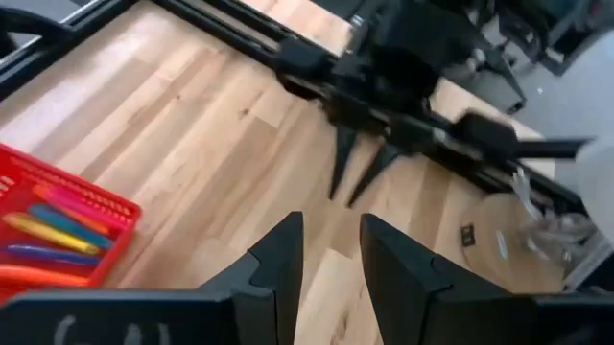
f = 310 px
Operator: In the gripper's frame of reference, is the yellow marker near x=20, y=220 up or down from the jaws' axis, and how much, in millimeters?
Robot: Shift 87 mm down.
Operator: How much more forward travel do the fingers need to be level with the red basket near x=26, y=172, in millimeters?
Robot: About 185 mm, forward only.
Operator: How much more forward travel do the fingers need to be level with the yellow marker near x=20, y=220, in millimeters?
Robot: About 166 mm, forward only.
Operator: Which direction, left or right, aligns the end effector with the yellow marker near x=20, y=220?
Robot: Easy: left.
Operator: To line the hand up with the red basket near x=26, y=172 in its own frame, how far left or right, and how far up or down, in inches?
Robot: Move the gripper 11.3 in left and 1.8 in down.
